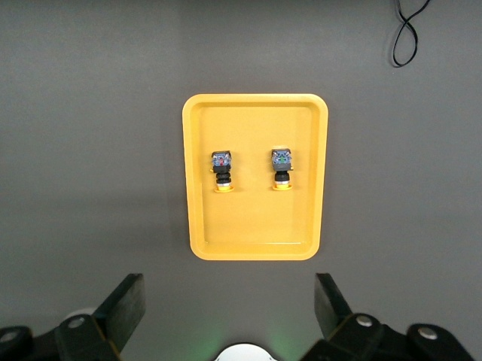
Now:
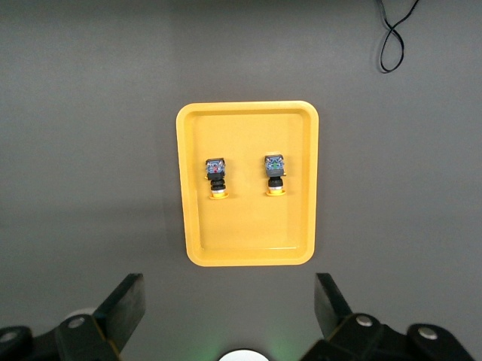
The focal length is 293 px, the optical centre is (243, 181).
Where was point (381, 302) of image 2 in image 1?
[384, 299]
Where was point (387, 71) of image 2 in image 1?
[399, 65]
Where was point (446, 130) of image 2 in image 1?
[457, 127]
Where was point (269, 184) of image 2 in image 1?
[275, 178]
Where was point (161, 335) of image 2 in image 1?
[163, 327]
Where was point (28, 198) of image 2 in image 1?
[30, 188]
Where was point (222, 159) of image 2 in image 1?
[228, 152]
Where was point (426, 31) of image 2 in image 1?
[441, 25]
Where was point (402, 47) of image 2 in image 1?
[416, 41]
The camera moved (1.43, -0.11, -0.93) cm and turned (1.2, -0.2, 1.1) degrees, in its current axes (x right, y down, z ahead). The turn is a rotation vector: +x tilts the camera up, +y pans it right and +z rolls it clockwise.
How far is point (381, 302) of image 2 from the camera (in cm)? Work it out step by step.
Match in image 1: (384, 299)
Lens distortion: small
With the camera's turn undone = (384, 299) rotated by (-1.2, 0.2, -1.1) degrees = (389, 304)
Disparity in x = 389 - 381 = 8 px, too small to triangulate
Depth ~ 65.8 cm
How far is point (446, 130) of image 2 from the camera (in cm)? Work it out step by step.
Match in image 1: (457, 127)
Lens distortion: small
With the camera's turn undone = (457, 127) rotated by (-1.2, 0.2, -1.1) degrees = (457, 129)
Disparity in x = 457 - 446 = 11 px
Pixels from centre = 457 - 243 = 214 px
Depth = (focal length * move right - pixels from centre * move ahead) / disparity = (293 * 1.43 - 214 * (-0.93)) / 11 = (418.99 - (-199.02)) / 11 = 618.01 / 11 = 56.2 cm
